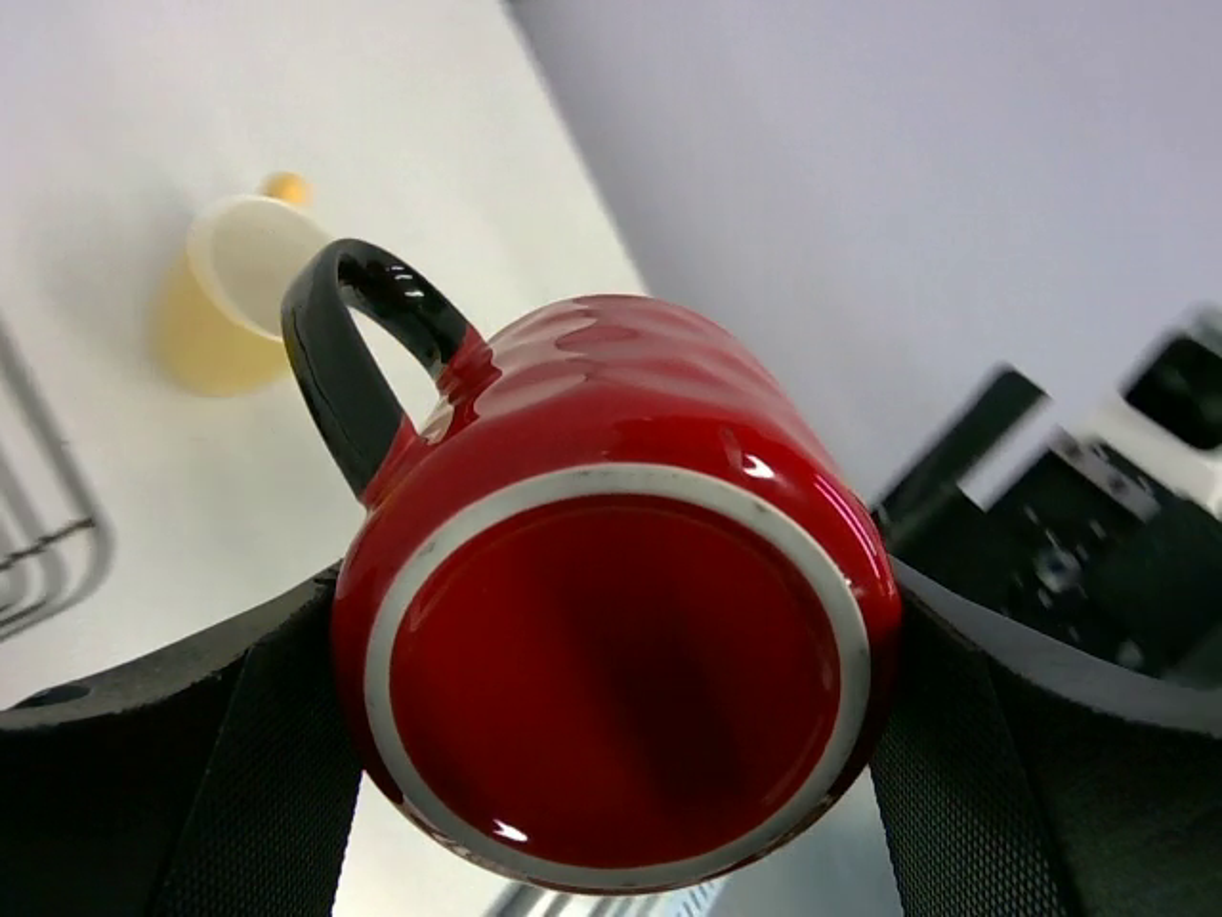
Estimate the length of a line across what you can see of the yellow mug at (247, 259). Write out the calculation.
Actual size ≈ 12.3 cm
Opposite edges: (202, 392), (276, 177)
Apparent size = √((276 − 202)² + (392 − 177)²) = 227 px
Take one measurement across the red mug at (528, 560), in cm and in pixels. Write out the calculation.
Actual size ≈ 7.3 cm
Opposite edges: (336, 589), (865, 510)
Apparent size = √((865 − 336)² + (589 − 510)²) = 535 px
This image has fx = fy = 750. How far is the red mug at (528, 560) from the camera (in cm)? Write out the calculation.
Depth = focal length × actual size ÷ apparent size = 750 × 7.3 ÷ 535 = 10.2 cm
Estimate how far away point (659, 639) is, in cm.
10.2
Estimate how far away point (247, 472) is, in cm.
42.4
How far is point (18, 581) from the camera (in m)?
0.33
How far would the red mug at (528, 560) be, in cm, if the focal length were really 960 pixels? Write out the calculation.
Depth = focal length × actual size ÷ apparent size = 960 × 7.3 ÷ 535 = 13.1 cm
